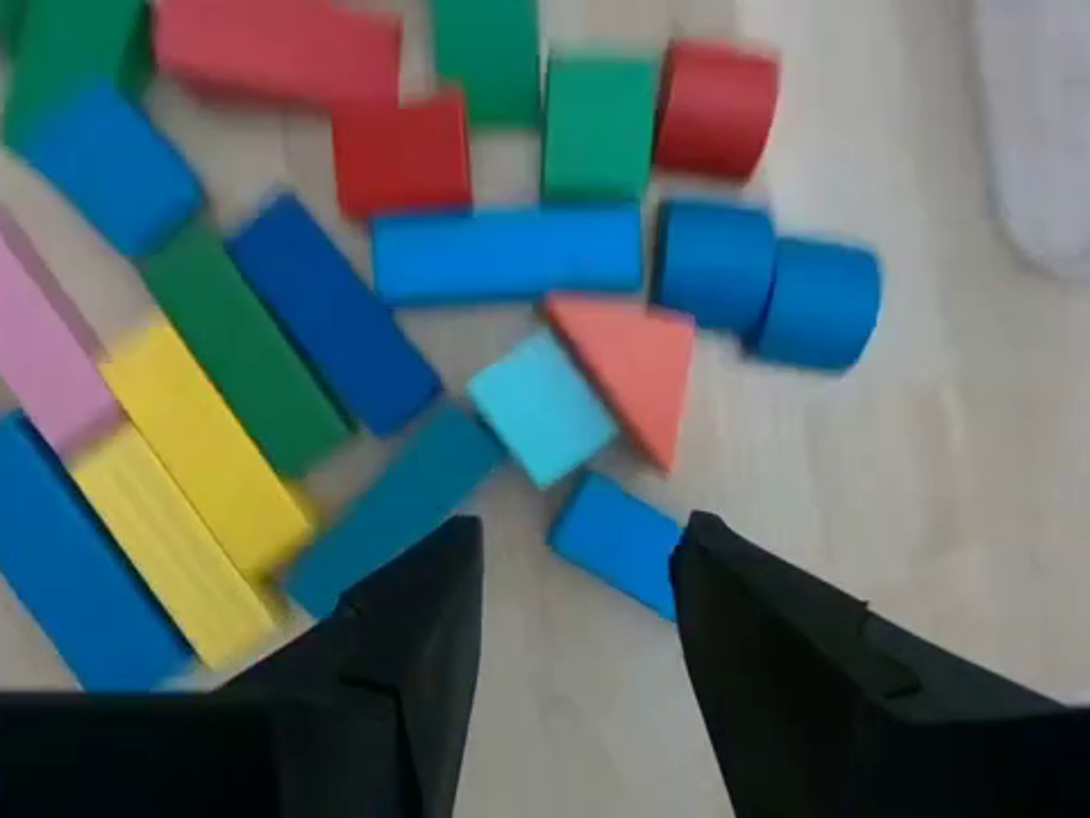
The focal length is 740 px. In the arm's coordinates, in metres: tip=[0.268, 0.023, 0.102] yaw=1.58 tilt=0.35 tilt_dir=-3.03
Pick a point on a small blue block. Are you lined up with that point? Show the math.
Small blue block: pixel (616, 546)
Where the gripper would land: (568, 475)
Offset right in the picture ≈ 0.014 m
Offset up in the picture ≈ -0.020 m
Picture right, in the arm's axes = (cos(yaw), sin(yaw)) = (cos(1.58), sin(1.58)) = (-0.009, 1.000)
Picture up, in the arm's axes = (-sin(yaw), cos(yaw)) = (-1.000, -0.009)
Move = offset right · picture right + offset up · picture up = 0.014 · (-0.009, 1.000) + (-0.020) · (-1.000, -0.009) = (0.020, 0.014) m
Goal = tip + move = (0.268, 0.023) + (0.020, 0.014) = (0.288, 0.037) m
Length of the move = √(0.020² + 0.014²) = 0.024 m
Lined up (within 0.02 m)? 0.024 ≥ 0.02, so no
